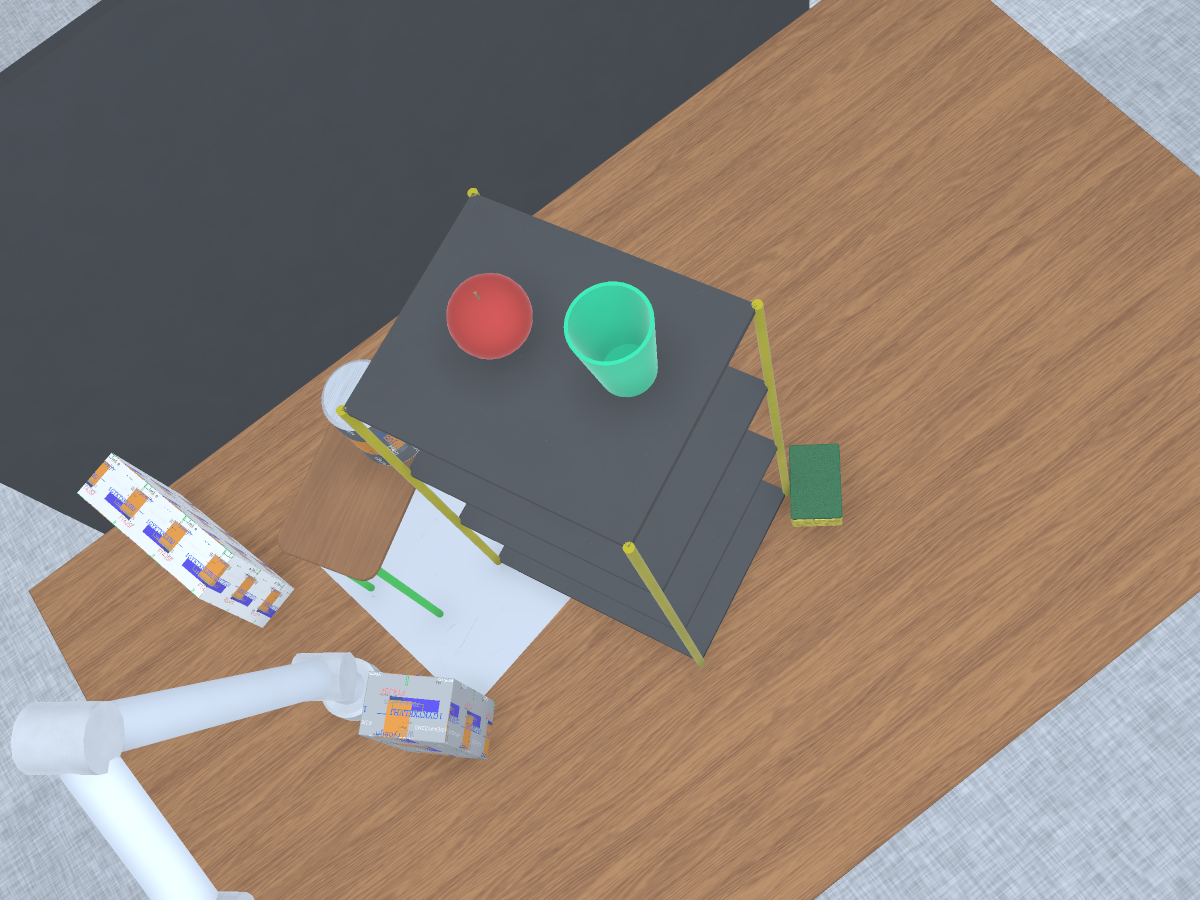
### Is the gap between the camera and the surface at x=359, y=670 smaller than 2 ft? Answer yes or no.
no

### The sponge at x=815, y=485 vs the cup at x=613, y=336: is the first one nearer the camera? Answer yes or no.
no

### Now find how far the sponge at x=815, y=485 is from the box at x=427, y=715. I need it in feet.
around 1.6 ft

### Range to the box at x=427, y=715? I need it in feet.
around 4.2 ft

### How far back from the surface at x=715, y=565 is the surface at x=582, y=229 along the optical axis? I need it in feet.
around 1.2 ft

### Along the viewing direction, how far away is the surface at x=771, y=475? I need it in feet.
around 4.8 ft

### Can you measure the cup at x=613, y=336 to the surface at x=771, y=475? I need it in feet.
around 1.7 ft

